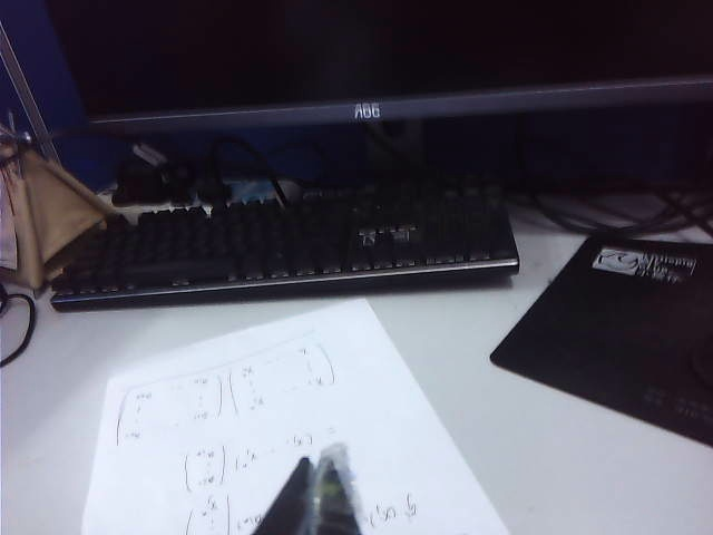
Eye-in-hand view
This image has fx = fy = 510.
Need the farther of the point at column 38, row 372 and the point at column 410, row 184 from the camera. the point at column 410, row 184
Looking at this photo, what's the depth of the point at column 623, row 214? 51.1 cm
Camera-wise, the point at column 595, row 383 or the point at column 544, row 88, which is closer? the point at column 595, row 383
At what distance from the camera does the point at column 630, row 171 appear? 54.7 cm
How far off is the point at column 404, row 327 from whoever took this picture? 40.2 cm
